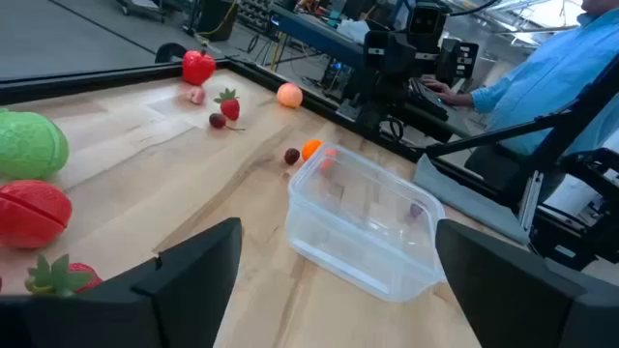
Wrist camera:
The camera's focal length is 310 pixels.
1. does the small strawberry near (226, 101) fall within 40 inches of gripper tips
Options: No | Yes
Yes
